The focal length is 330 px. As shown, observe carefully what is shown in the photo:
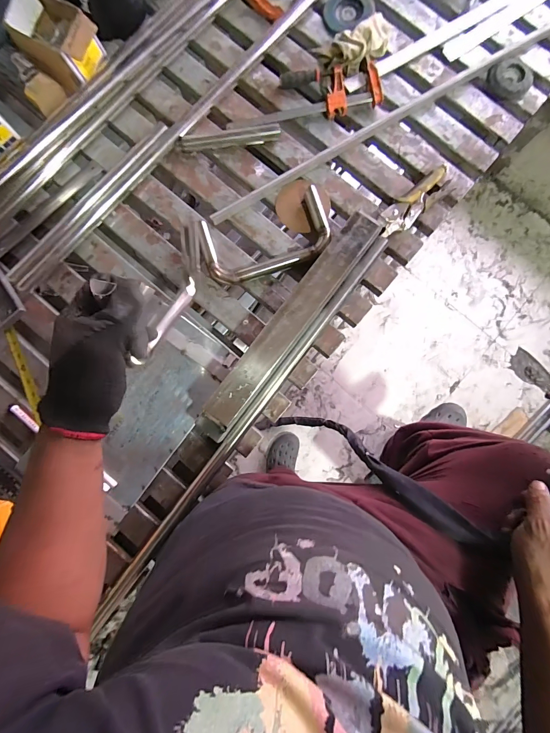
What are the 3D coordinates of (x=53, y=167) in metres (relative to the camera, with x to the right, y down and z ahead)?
(-0.403, -0.361, 0.595)

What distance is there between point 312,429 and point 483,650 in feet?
3.333

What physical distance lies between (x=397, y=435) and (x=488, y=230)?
4.000ft

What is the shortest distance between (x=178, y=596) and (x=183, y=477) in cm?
25.0

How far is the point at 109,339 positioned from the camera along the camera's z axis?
0.293 m

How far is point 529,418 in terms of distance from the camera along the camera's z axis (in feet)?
4.763

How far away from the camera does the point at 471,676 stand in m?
0.437

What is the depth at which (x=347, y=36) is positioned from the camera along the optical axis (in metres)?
0.586

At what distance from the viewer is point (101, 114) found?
0.598 m

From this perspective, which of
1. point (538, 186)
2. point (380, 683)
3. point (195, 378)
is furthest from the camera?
point (538, 186)

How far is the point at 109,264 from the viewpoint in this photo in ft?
1.939

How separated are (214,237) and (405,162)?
390 mm

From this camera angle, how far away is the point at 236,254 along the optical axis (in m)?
0.597

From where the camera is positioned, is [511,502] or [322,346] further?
[322,346]

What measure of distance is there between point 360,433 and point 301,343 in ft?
3.178

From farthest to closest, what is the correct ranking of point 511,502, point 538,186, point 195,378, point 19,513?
point 538,186 > point 195,378 > point 511,502 > point 19,513

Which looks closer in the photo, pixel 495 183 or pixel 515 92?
pixel 515 92

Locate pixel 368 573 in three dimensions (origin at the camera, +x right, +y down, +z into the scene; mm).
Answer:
(92, 205, 326)

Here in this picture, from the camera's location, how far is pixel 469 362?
4.845ft

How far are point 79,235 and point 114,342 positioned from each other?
1.354 feet

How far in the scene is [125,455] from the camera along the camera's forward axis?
1.864 feet

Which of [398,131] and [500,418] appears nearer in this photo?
[398,131]

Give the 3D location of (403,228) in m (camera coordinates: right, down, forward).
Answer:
(0.230, -0.249, 0.593)
